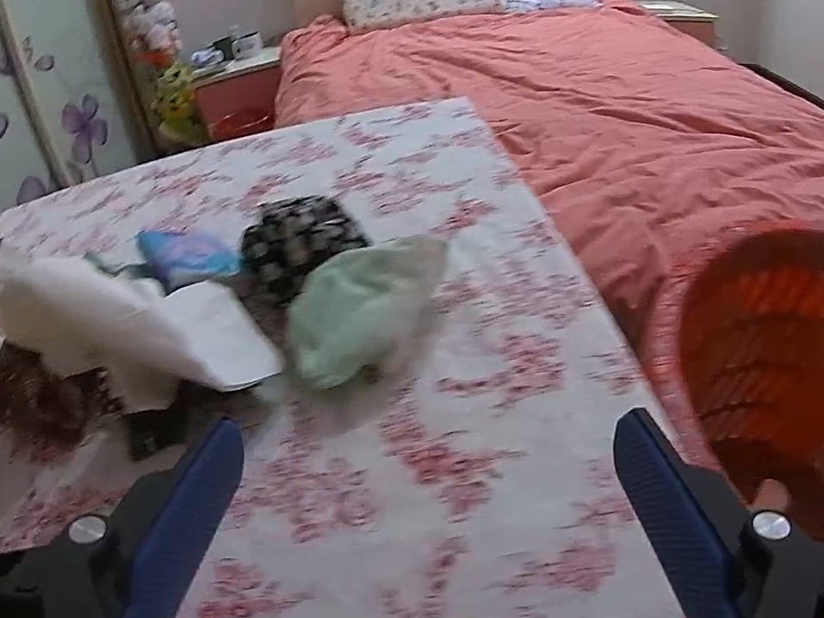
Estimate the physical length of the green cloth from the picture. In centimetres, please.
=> 8.6
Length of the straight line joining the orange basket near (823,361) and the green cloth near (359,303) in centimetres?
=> 36.7
